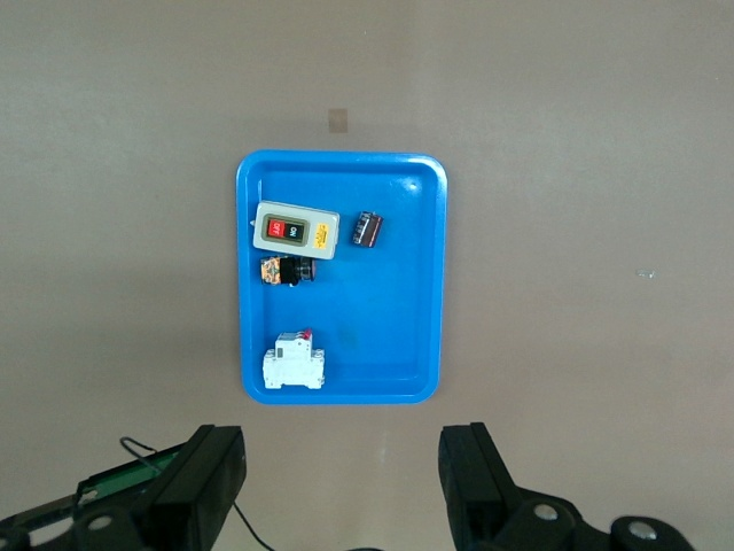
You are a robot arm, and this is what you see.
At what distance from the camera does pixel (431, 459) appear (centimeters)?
Estimated at 65.9 cm.
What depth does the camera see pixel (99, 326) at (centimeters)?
It's 59.9 cm away.
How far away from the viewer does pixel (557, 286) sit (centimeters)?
Roughly 62.3 cm from the viewpoint.
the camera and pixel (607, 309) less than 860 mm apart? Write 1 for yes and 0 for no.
1
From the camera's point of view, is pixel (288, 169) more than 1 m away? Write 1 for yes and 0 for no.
0
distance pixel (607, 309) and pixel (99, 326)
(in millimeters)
My estimate is 708 mm.
